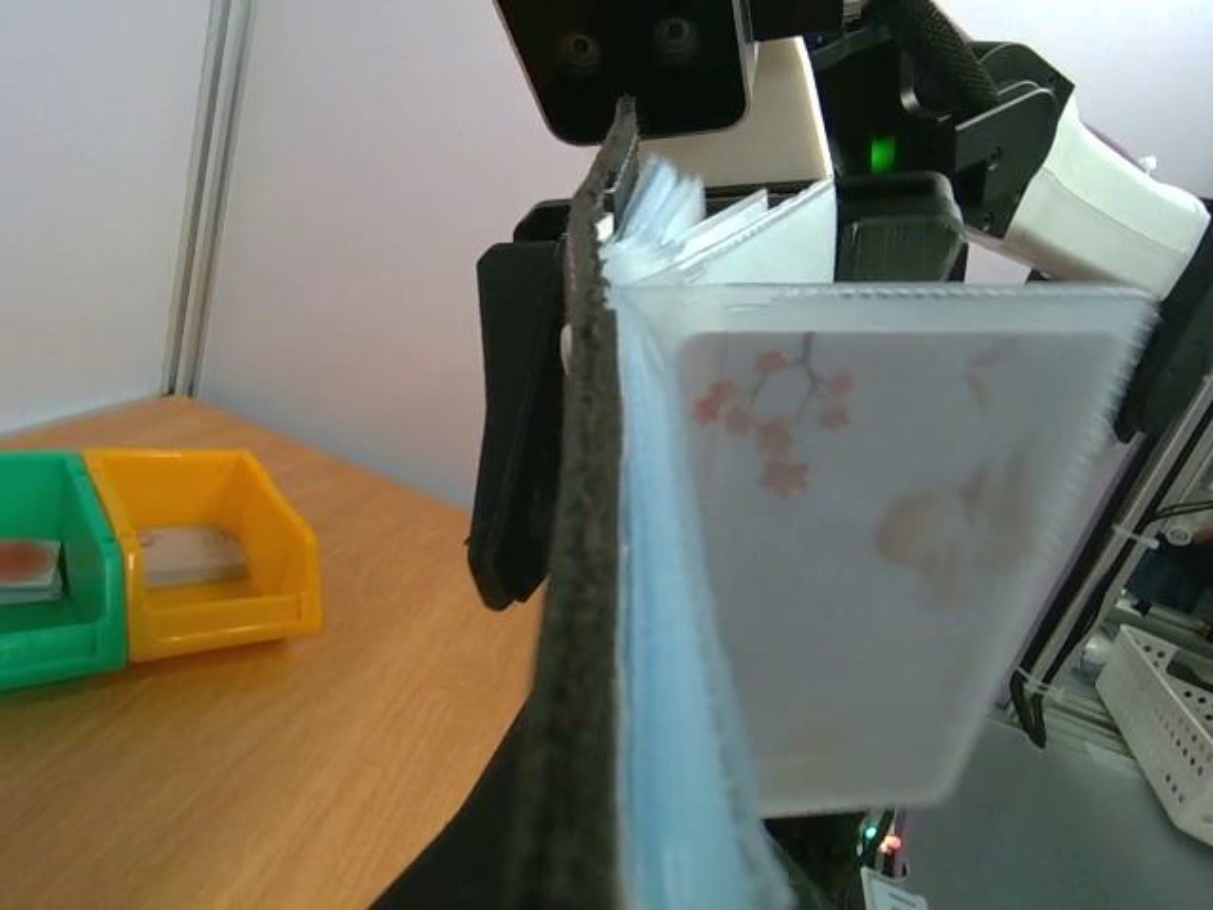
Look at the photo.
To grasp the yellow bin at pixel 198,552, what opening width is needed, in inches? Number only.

4.7

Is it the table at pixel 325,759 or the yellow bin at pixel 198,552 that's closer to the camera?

table

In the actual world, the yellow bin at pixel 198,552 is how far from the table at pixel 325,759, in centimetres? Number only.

21.5

